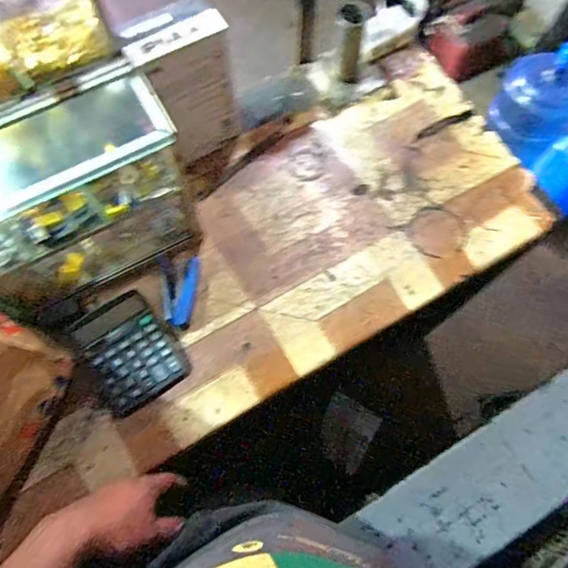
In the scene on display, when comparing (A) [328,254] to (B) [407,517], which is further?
(B) [407,517]

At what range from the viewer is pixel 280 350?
66.6cm

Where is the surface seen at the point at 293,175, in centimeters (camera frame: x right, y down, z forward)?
(1.6, -18.8, 78.2)

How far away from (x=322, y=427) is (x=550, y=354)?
0.542m

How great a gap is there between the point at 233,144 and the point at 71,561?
2.081 ft

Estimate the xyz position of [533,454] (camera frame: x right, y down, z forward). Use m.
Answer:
(0.548, 0.376, 0.987)

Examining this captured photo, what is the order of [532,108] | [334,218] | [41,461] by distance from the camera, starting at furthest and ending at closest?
[532,108] → [334,218] → [41,461]

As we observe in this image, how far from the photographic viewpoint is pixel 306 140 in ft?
2.598

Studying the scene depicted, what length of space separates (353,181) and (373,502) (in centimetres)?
65.1

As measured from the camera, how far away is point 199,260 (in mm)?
703

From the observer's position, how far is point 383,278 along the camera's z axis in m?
0.709

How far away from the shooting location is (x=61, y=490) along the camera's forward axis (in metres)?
0.591

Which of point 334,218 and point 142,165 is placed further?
point 334,218

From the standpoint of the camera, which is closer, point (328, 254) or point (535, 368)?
point (328, 254)

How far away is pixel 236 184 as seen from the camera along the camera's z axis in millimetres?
772

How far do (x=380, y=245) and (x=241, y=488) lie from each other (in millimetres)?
540

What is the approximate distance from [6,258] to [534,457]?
1.075 meters

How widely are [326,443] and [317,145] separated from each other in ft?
1.983

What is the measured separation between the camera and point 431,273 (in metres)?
0.717

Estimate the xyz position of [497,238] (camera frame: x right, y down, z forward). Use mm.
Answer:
(342, -74, 724)

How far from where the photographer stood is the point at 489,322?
1.088 metres

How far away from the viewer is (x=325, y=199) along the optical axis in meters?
0.764

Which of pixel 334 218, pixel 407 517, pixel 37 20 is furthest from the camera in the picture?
pixel 407 517
